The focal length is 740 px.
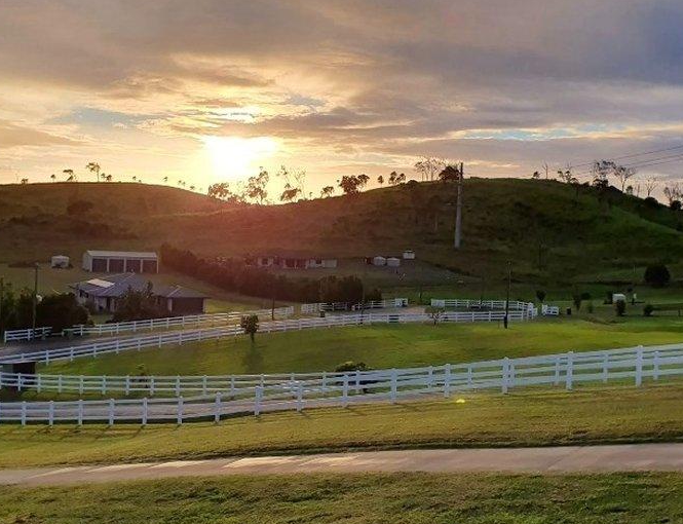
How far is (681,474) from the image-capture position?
1229 centimetres

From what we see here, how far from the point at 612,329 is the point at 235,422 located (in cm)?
2925

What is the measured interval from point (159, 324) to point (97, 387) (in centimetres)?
2251

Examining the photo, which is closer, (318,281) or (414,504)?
(414,504)

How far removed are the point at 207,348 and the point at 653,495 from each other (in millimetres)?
36579

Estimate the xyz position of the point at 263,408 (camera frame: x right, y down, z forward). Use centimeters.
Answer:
(-267, 501, 2540)

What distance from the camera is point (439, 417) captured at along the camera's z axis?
63.8 ft

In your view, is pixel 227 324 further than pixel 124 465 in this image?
Yes

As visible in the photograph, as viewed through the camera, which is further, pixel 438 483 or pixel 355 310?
pixel 355 310

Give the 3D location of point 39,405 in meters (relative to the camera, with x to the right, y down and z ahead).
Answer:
(-11.24, 5.34, 27.67)

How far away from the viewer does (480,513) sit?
11.1 metres

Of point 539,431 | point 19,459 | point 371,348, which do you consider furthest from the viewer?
point 371,348

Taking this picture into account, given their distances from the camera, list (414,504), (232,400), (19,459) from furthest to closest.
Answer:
(232,400), (19,459), (414,504)

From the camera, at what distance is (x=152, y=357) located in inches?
1722

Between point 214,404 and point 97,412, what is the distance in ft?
15.1

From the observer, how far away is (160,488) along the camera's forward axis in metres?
13.8

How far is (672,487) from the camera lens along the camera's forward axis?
456 inches

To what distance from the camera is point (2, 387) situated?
3711 centimetres

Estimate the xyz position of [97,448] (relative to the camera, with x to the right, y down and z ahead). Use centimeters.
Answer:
(-702, 536, 2133)

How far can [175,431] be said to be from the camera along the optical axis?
23620 mm

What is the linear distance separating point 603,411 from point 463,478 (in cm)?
671

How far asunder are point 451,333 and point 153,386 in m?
19.6

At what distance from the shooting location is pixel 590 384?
78.4ft
